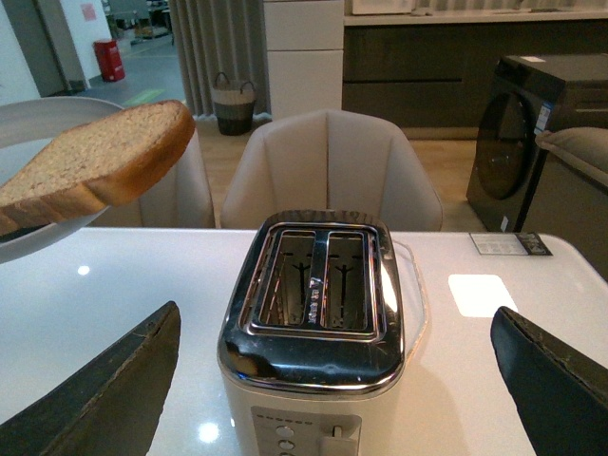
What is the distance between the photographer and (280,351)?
287mm

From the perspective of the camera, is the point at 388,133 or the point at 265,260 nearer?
the point at 265,260

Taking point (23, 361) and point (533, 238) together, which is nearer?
point (23, 361)

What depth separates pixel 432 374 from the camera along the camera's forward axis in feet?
1.606

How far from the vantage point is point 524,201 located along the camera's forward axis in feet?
5.687

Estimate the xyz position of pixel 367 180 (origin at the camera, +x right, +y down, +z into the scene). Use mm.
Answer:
(152, -124, 913)

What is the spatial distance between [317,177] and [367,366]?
0.700m

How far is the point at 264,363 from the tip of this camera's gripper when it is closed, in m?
0.197

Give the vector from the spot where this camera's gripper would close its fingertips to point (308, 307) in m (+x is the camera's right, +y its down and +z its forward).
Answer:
(-0.004, 0.042, 0.227)

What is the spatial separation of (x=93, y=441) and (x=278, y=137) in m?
0.865

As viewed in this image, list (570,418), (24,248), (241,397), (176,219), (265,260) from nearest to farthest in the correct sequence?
(570,418) → (24,248) → (241,397) → (265,260) → (176,219)

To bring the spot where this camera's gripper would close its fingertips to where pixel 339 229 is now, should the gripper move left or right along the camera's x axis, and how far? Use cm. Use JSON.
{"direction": "right", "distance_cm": 3.3}

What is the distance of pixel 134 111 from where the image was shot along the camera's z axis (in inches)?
11.33

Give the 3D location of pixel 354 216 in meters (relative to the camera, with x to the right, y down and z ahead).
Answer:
(0.060, -0.020, 0.451)

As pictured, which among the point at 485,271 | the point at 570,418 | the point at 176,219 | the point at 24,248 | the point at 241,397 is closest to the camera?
the point at 570,418

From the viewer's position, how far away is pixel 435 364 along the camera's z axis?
0.503m

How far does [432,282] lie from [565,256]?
0.901 feet

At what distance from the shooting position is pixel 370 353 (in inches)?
11.19

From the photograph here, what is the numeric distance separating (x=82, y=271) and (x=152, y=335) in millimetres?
709

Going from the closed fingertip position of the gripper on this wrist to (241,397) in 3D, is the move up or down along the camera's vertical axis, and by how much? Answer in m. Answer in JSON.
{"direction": "down", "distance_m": 0.103}

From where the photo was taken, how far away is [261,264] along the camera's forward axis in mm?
388

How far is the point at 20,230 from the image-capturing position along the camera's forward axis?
9.11 inches

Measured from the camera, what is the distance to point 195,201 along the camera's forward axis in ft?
2.937

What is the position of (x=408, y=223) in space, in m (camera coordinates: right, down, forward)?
(0.237, -0.020, 0.865)

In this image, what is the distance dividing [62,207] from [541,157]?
6.008 ft

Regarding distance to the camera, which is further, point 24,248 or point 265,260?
point 265,260

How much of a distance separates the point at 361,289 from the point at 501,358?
26.9cm
